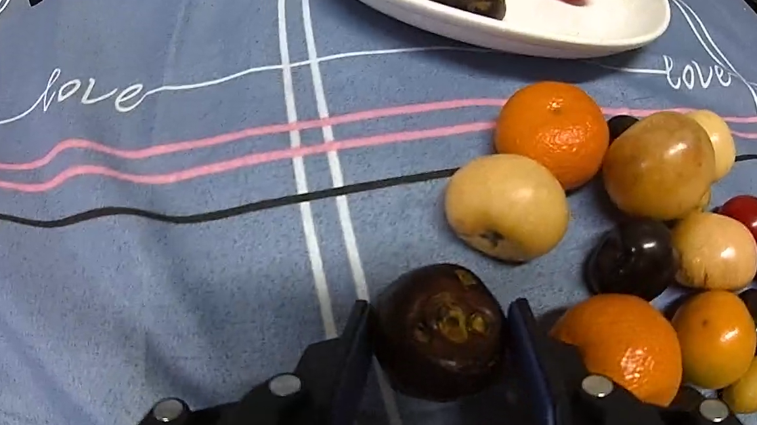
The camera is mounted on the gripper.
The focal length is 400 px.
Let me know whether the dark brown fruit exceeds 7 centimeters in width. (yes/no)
no
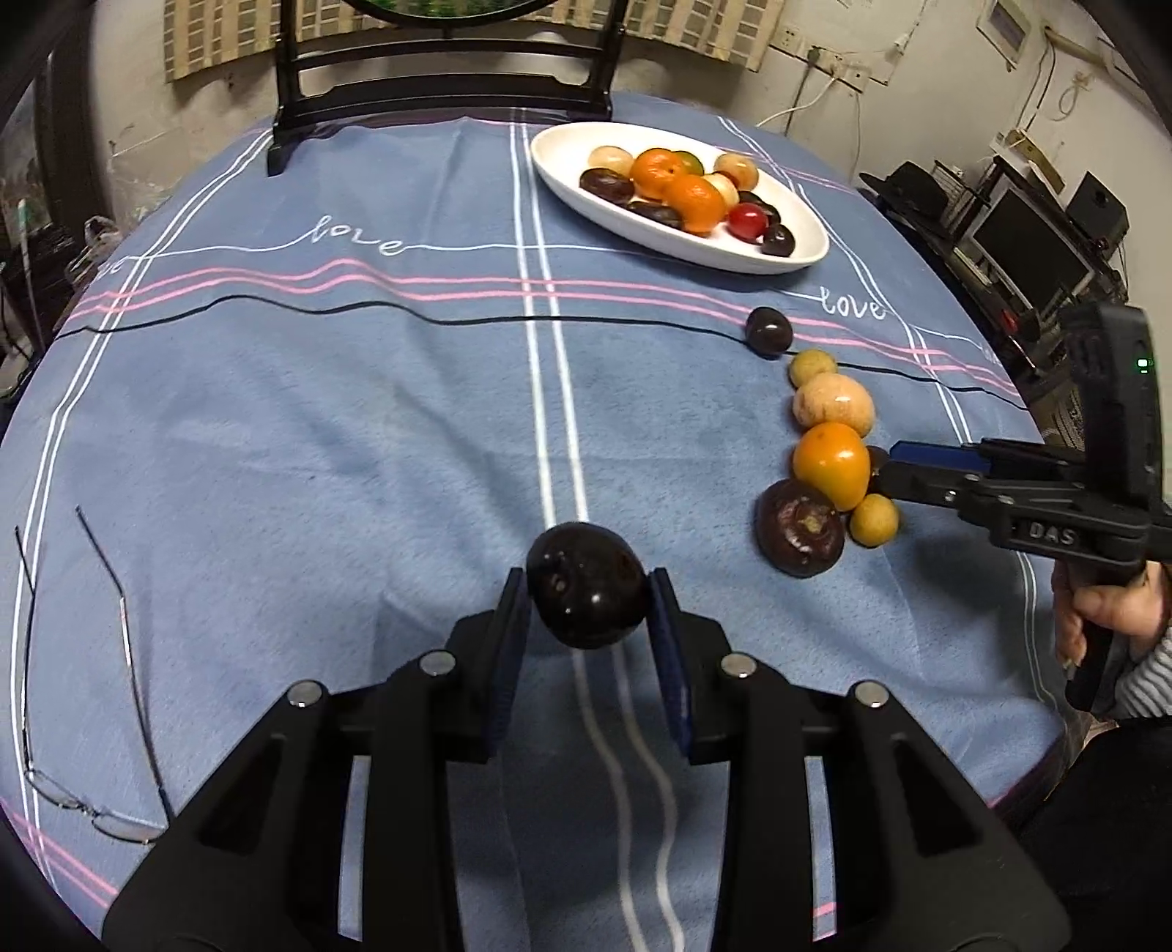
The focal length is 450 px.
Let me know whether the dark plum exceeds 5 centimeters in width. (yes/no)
no
